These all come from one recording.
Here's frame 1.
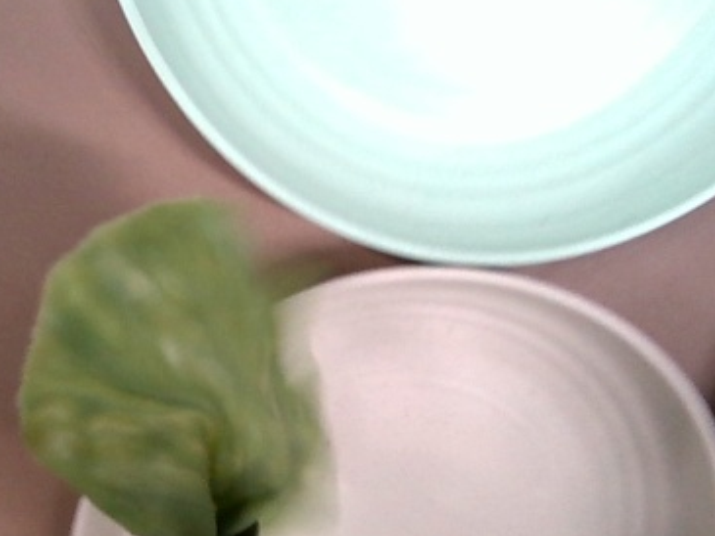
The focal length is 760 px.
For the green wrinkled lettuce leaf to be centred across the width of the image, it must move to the right.
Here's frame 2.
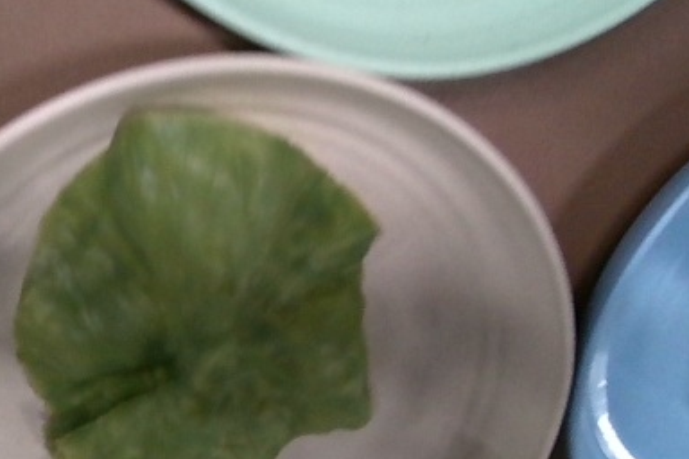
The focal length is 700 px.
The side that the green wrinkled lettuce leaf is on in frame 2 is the left.
